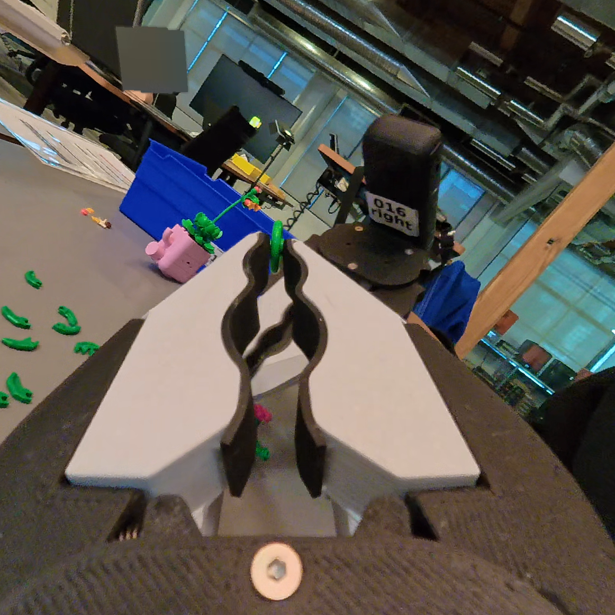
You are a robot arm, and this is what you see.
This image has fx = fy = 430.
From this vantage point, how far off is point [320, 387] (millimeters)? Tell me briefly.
81 mm.

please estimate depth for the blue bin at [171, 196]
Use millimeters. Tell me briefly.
About 528 mm from the camera.

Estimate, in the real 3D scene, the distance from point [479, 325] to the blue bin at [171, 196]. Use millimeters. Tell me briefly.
Approximately 2674 mm.

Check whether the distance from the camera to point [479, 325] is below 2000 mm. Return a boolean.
False

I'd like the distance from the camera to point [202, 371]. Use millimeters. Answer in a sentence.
I'd say 82 mm.

